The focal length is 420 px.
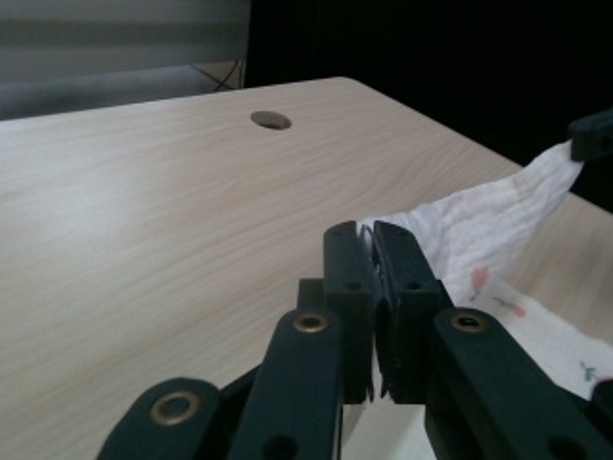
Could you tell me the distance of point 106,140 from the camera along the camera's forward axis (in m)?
0.39

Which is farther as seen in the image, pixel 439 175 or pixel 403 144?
pixel 403 144

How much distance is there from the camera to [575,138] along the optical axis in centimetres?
26.1

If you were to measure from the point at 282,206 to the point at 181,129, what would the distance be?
6.01 inches

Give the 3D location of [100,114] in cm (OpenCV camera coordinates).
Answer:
(-20.6, -11.6, 42.2)

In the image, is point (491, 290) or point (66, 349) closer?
point (66, 349)

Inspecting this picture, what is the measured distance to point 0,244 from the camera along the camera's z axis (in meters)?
0.27

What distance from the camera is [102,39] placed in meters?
1.37

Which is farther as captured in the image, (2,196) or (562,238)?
(562,238)

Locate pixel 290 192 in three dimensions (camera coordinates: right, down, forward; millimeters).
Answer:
(-14, -34, 382)

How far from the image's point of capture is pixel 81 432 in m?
0.19

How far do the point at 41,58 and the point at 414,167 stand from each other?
4.285 feet

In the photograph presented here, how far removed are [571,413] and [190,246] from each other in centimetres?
27.8

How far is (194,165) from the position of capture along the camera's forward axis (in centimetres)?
38.4

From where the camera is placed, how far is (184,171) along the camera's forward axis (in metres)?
0.37

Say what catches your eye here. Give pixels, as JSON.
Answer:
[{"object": "cloth", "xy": [483, 230]}]

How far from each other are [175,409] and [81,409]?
18.0 cm

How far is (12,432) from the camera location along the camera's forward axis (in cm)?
18.8
